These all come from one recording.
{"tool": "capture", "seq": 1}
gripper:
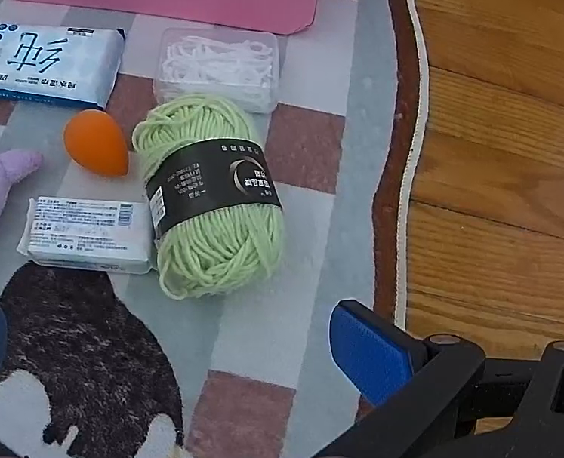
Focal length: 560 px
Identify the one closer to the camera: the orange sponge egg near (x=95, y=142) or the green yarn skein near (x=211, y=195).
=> The green yarn skein is closer.
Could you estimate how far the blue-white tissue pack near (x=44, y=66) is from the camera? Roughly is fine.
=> Maybe 39 centimetres.
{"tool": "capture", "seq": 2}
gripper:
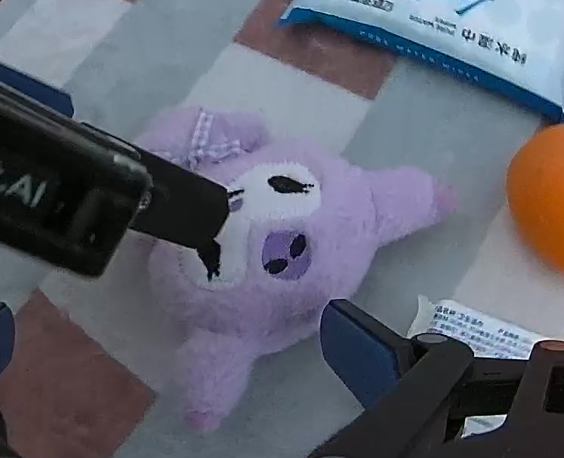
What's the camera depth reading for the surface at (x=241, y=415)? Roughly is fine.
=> 18 centimetres or so.
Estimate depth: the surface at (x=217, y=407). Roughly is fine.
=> Somewhere near 16 centimetres.
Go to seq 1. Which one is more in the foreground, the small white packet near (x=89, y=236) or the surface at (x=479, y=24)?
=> Closer: the small white packet near (x=89, y=236)
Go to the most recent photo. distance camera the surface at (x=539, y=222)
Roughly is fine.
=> Its depth is about 16 centimetres.
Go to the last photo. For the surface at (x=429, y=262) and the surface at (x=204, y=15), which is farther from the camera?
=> The surface at (x=204, y=15), by depth.
